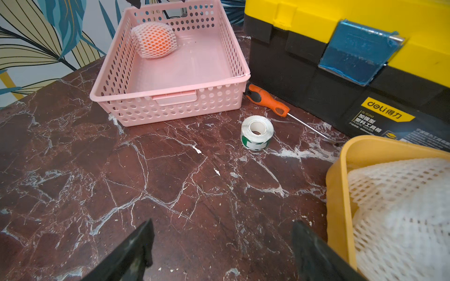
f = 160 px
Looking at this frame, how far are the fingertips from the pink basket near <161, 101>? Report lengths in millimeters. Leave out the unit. 220
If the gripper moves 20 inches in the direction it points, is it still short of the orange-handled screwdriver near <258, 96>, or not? nope
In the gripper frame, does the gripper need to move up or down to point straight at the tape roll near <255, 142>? down
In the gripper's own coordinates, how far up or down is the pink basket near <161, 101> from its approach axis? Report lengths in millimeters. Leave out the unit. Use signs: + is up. 23
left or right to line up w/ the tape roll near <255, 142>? right
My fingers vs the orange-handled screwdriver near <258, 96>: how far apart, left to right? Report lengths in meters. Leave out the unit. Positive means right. 0.071
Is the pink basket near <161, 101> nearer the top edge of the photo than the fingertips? yep
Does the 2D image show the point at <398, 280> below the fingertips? yep
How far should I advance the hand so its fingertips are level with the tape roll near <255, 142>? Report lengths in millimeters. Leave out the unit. 165
